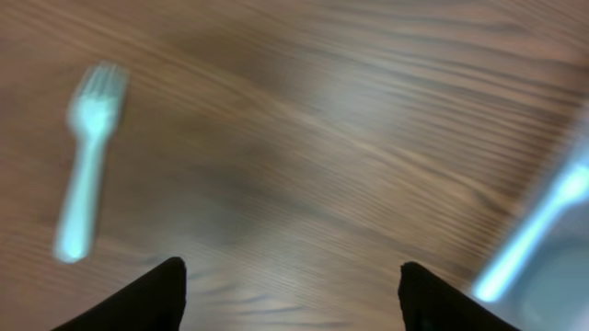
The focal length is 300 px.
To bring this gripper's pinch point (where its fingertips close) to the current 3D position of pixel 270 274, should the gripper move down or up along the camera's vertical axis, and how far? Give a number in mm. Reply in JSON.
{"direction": "down", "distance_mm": 60}

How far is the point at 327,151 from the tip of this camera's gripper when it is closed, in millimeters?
150

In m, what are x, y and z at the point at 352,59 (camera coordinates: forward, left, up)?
(0.220, -0.042, 0.079)

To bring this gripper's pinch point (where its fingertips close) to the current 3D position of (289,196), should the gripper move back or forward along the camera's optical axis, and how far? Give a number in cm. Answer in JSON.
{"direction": "forward", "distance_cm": 14.7}

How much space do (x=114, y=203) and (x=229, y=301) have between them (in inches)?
4.99

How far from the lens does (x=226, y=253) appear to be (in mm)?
252

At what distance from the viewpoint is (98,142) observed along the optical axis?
0.23 metres

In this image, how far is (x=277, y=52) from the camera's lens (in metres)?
0.22

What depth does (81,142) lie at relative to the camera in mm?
226

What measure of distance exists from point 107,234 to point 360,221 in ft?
0.69

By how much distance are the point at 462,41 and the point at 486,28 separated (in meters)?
0.02

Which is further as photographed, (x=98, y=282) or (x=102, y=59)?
(x=98, y=282)

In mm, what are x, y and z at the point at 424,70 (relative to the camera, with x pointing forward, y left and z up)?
(224, -97, 73)

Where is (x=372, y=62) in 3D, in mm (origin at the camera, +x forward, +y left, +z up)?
(222, -57, 77)

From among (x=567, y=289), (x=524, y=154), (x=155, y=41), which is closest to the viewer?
(x=155, y=41)

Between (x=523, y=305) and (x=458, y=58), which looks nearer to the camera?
(x=458, y=58)

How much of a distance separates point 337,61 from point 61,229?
0.26 meters

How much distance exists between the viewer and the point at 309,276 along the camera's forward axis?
0.853ft

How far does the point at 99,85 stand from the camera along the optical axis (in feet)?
0.71

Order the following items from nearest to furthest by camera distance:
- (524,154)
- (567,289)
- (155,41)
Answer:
(155,41) < (524,154) < (567,289)

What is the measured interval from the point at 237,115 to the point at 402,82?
12.7 centimetres

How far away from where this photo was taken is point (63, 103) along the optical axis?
0.22m

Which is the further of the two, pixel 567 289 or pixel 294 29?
pixel 567 289

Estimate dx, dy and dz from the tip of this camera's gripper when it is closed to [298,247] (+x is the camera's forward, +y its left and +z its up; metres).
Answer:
(0.158, -0.003, -0.035)

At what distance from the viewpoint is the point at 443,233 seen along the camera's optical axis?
0.841 ft

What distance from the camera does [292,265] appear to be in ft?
0.84

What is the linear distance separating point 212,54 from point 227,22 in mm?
25
